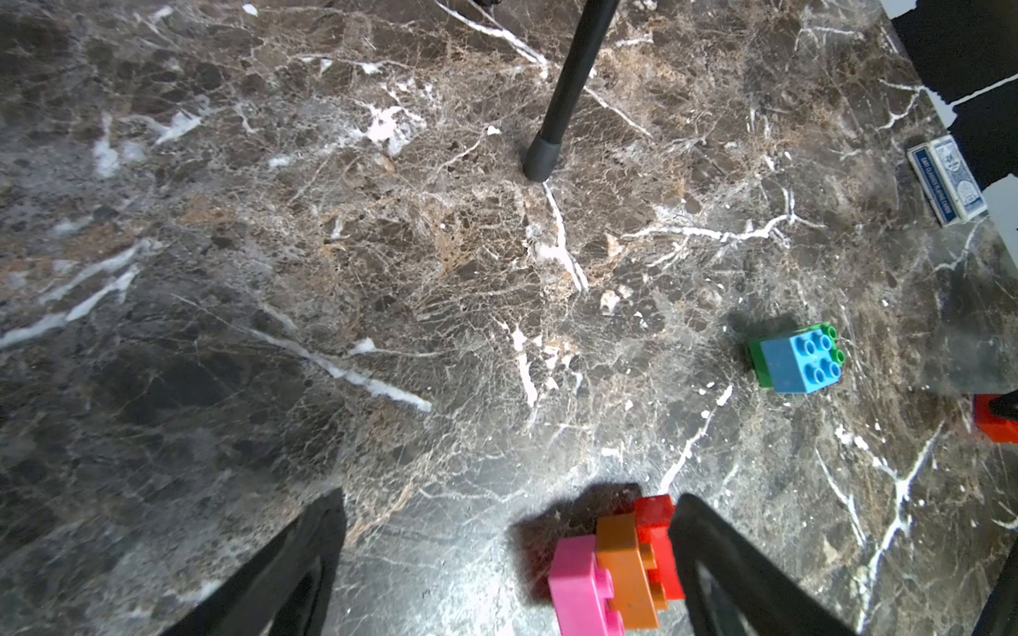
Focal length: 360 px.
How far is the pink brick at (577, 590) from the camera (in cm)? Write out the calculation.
Actual size ~ 2.6 cm
Endpoints: (551, 597), (611, 582)
Apparent size = sqrt((611 - 551)**2 + (597 - 582)**2) = 62 px
Distance from the camera = focal length * actual size / apparent size = 360 * 2.6 / 62 = 15.1 cm
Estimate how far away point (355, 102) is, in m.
0.194
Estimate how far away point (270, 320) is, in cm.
15.8
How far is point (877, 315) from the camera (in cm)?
32.3
